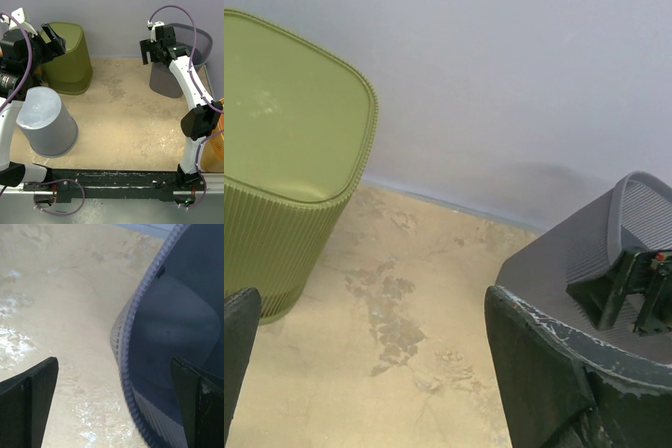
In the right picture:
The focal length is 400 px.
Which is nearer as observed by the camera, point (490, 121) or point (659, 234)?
point (490, 121)

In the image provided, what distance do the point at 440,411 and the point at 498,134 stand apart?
1.484ft

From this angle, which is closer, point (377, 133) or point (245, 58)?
point (245, 58)

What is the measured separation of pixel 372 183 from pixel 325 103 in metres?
0.374

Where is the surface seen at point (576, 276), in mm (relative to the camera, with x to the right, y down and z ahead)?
(180, 76, 603)

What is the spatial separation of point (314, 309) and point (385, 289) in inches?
5.03

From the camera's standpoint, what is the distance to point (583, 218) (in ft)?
2.114

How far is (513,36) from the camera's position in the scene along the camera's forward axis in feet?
1.735

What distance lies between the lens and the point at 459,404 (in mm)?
646

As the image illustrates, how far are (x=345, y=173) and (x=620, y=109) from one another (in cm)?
48.8

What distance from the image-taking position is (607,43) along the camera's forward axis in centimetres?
55.3

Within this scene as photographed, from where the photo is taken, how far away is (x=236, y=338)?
112 mm

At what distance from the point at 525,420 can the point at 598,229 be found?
51.9cm

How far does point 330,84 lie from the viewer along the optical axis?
39.4 cm

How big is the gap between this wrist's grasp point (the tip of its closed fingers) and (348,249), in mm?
535

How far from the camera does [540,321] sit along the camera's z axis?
4.39 inches

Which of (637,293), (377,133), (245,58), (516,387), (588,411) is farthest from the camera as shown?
(377,133)

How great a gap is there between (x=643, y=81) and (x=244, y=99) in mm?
545

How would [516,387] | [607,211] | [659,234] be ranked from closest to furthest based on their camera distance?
[516,387] → [607,211] → [659,234]

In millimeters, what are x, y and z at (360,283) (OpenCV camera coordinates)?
(-145, 97, 647)

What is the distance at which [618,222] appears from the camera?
0.559 meters

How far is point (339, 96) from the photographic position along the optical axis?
1.291 feet

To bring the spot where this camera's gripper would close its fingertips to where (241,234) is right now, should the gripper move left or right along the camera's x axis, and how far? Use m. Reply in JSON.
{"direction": "left", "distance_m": 0.162}

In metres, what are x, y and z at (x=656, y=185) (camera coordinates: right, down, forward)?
(0.321, -0.060, 0.674)

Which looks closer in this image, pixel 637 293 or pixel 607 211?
pixel 637 293

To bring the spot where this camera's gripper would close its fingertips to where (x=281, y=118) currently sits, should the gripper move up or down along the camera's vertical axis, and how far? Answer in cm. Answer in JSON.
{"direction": "up", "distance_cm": 12.1}

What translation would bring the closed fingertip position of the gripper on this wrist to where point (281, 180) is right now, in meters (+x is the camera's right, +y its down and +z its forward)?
(-0.110, -0.061, 0.170)
